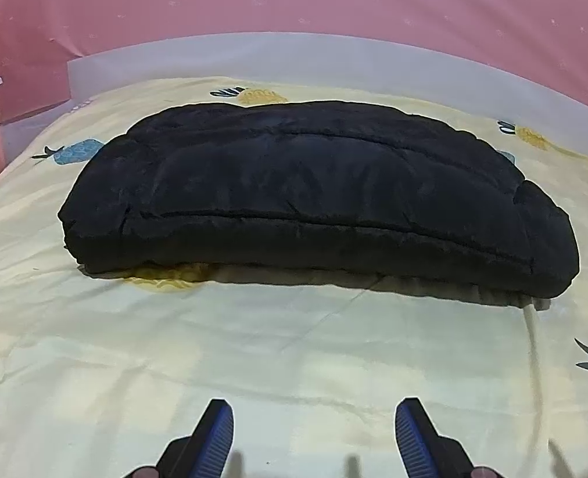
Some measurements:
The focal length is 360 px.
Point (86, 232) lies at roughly 24.3 cm from the camera.
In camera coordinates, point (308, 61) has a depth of 87.8 cm.
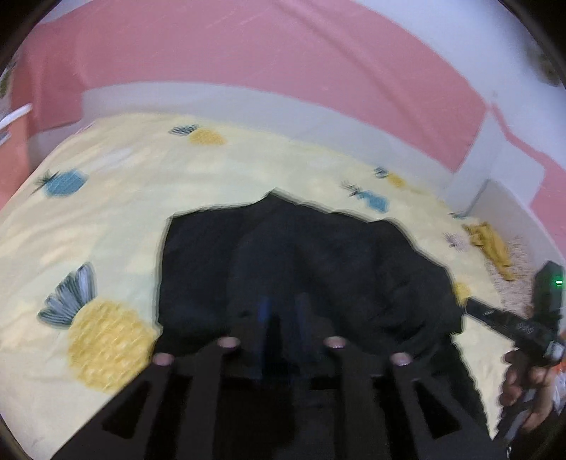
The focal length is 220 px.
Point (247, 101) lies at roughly 59.3 cm from the camera.
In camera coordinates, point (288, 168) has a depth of 57.0 cm.
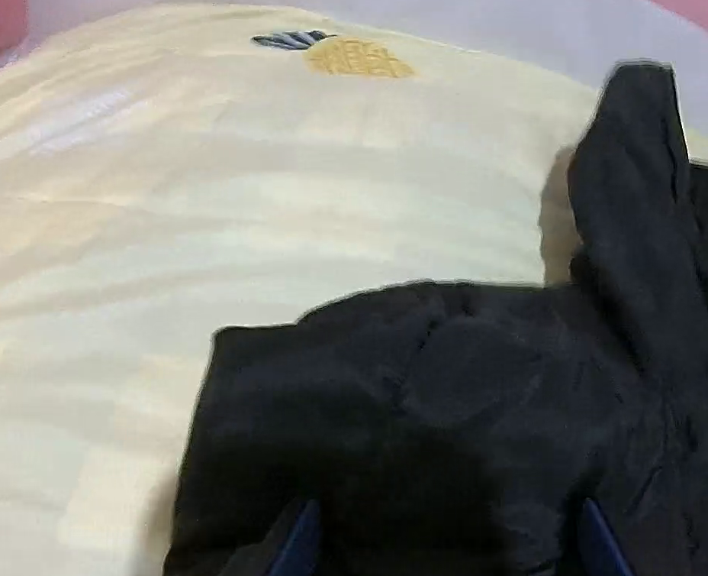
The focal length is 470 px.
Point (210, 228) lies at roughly 25.8 cm from the camera.
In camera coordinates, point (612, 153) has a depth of 25.4 cm.
